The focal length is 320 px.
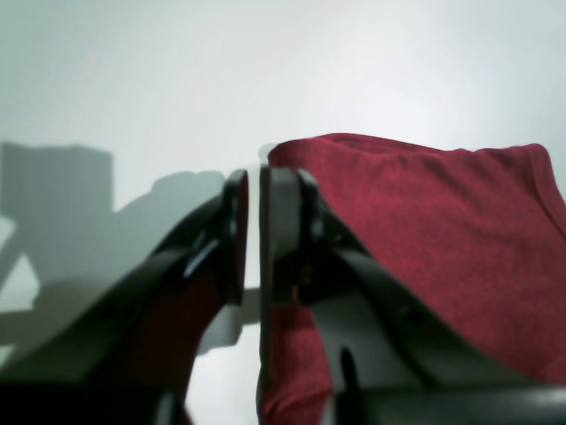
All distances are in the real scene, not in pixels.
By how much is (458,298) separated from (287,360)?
12.0cm

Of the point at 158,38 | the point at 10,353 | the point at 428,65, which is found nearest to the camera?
the point at 10,353

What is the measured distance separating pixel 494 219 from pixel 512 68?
5.47 inches

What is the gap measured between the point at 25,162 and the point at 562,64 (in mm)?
415

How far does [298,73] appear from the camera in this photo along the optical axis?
7.84 inches

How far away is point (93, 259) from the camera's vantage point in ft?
0.46

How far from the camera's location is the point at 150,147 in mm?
160

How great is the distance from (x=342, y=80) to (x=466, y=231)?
12.6 cm

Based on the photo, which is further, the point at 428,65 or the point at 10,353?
the point at 428,65

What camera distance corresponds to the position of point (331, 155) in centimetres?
18.6

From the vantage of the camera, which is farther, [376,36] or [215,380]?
[376,36]

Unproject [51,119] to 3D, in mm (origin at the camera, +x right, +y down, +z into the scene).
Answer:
(-110, -44, 147)

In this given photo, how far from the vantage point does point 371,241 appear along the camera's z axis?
0.19m

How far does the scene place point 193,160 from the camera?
16.6 centimetres

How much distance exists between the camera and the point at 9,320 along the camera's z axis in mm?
127

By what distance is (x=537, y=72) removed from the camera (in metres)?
0.28

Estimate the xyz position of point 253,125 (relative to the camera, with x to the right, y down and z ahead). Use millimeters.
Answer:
(-17, -49, 182)

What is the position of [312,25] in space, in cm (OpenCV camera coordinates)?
(1.9, -12.2, 21.1)

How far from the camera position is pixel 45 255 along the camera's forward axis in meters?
0.14

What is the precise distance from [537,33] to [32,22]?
385 millimetres

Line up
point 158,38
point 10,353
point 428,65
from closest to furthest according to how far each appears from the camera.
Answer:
point 10,353 → point 158,38 → point 428,65

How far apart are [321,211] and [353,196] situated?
3.96 inches
